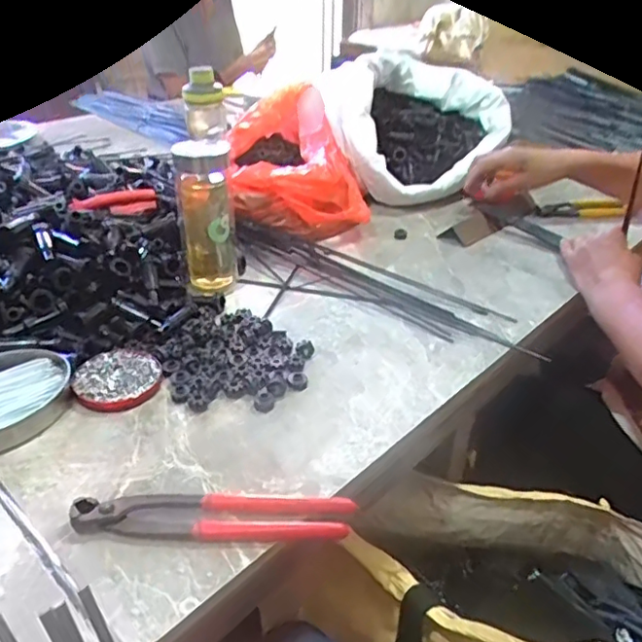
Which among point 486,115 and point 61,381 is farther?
point 486,115

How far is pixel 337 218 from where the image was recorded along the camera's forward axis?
0.810m

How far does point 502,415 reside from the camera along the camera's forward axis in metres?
0.823

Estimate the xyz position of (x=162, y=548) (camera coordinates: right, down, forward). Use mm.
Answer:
(-113, 162, 421)

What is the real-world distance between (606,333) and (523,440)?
21.8 centimetres

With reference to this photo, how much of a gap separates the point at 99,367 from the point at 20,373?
7.1cm

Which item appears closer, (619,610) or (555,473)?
(619,610)

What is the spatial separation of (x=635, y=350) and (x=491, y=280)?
0.676 ft

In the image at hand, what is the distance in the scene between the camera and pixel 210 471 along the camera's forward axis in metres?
0.481

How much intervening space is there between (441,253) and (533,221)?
154 mm

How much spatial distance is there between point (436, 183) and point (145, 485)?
25.60 inches

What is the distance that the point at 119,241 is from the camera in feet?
2.250

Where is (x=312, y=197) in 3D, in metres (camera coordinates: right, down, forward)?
(-0.012, -0.172, 0.821)

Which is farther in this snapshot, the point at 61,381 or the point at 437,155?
the point at 437,155

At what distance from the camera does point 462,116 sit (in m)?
1.098

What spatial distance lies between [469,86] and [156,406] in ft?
2.736

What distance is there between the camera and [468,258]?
0.791 m

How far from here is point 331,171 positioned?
0.818 metres

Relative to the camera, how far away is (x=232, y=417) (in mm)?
536

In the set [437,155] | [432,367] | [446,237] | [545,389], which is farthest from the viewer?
[437,155]

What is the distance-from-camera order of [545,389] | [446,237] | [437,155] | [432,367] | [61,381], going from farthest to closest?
1. [437,155]
2. [446,237]
3. [545,389]
4. [432,367]
5. [61,381]

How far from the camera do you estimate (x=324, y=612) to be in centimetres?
61.3

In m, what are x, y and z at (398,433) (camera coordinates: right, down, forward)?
(0.068, 0.099, 0.518)
